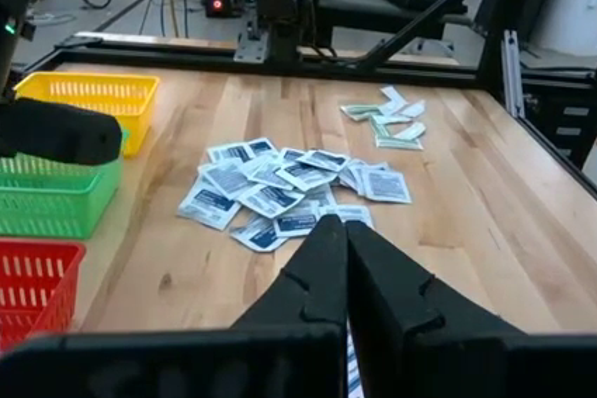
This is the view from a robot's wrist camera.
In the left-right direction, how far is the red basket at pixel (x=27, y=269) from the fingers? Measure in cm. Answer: left: 19.4 cm
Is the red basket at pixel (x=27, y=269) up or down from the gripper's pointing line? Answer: down
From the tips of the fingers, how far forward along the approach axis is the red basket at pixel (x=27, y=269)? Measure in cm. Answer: around 15.6 cm
